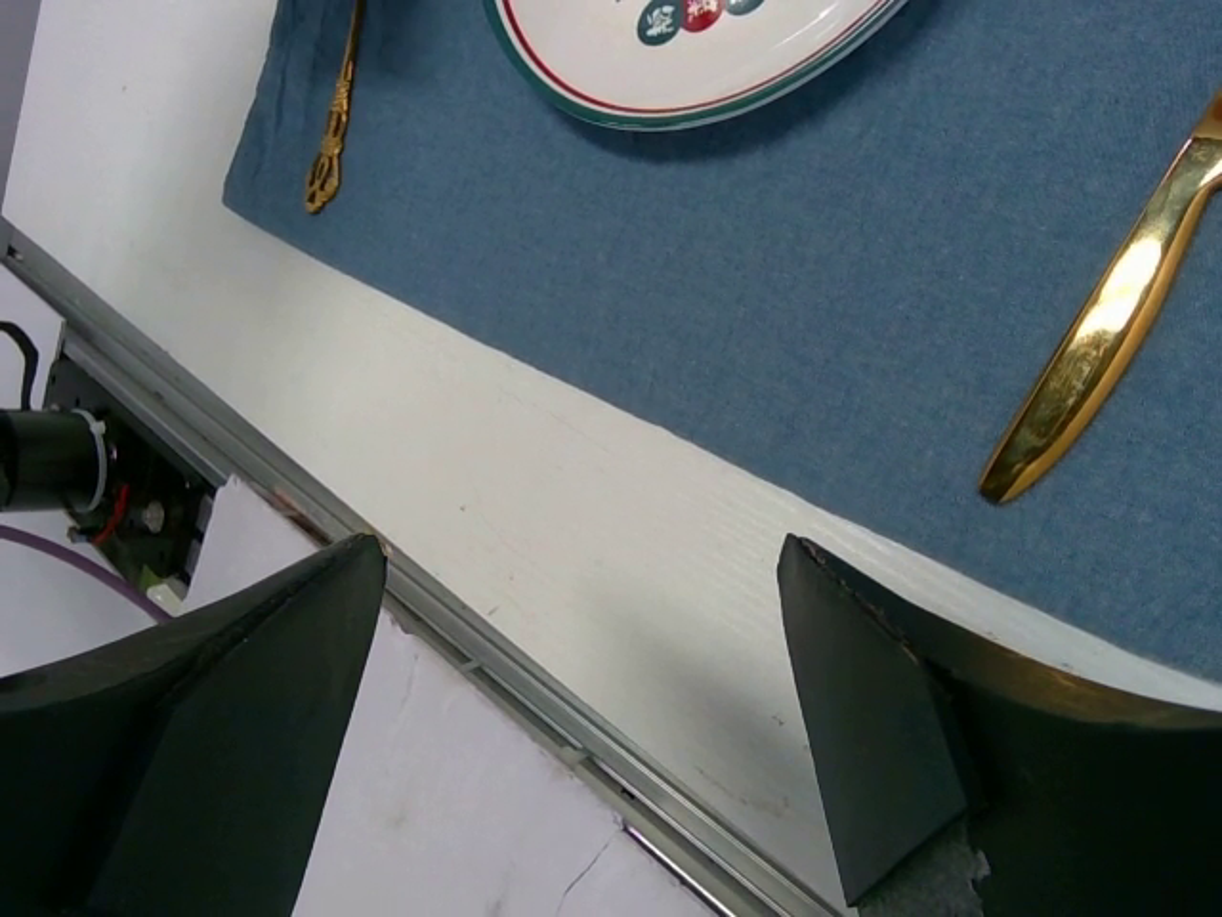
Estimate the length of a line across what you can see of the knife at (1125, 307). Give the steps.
Physical size ≈ 1.6 cm
Edge pixels: (1095, 289), (1152, 324)
Apparent size = √((1152 - 1095)² + (324 - 289)²) = 67 px
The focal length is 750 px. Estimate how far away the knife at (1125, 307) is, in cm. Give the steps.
Distance = focal length × physical size / apparent size = 750 × 1.6 / 67 = 17.9 cm
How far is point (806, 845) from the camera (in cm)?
24.5
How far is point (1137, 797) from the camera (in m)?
0.051
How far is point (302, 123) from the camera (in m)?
0.386
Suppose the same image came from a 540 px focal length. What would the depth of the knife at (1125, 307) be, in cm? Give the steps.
Distance = focal length × physical size / apparent size = 540 × 1.6 / 67 = 12.9 cm
